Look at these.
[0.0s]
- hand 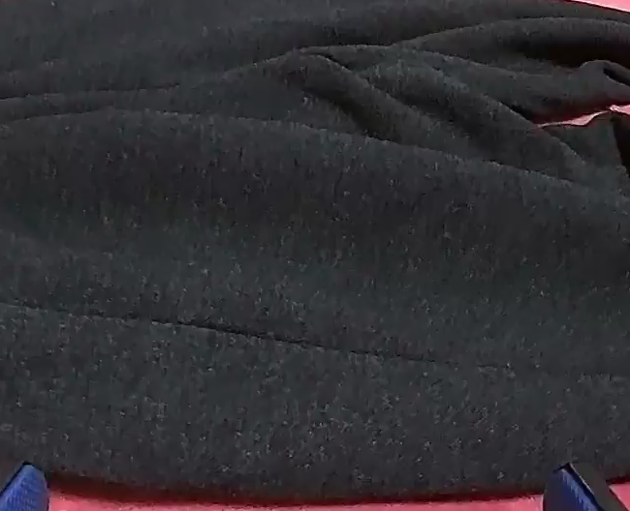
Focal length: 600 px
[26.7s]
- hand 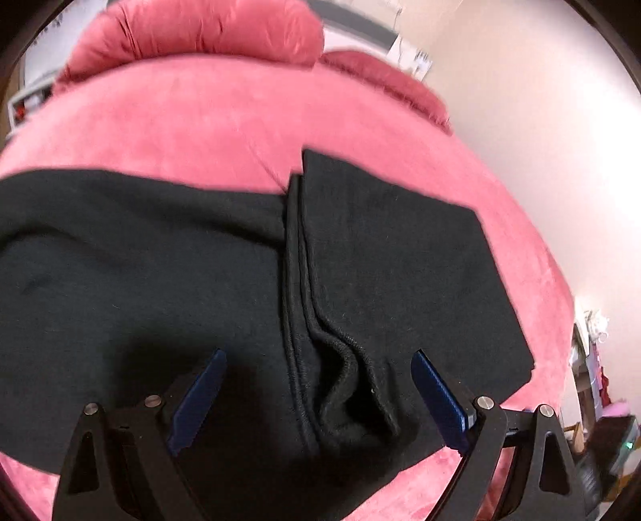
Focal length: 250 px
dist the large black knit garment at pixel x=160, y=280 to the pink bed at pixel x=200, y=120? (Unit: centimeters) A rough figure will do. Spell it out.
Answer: twenty-five centimetres
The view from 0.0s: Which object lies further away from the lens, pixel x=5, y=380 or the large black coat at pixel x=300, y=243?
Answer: the large black coat at pixel x=300, y=243
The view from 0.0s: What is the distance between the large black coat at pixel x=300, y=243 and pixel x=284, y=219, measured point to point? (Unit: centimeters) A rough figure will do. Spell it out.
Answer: one centimetre
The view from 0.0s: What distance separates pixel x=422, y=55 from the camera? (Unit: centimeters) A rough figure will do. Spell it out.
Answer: thirty centimetres
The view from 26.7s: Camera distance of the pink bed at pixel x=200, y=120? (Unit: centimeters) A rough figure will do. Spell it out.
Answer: twenty-five centimetres
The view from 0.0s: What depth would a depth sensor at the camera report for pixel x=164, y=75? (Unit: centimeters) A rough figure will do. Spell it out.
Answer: twenty-nine centimetres
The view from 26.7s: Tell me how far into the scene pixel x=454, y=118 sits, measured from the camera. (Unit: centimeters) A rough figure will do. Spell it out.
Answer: one hundred fifty-one centimetres
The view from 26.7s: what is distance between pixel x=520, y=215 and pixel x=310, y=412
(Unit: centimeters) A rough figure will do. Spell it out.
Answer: ninety-five centimetres
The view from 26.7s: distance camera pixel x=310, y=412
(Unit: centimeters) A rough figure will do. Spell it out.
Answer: thirteen centimetres
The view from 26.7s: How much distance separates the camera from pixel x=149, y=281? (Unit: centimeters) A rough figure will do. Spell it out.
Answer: fourteen centimetres
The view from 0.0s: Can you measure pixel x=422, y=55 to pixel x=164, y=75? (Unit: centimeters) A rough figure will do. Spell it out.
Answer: fourteen centimetres
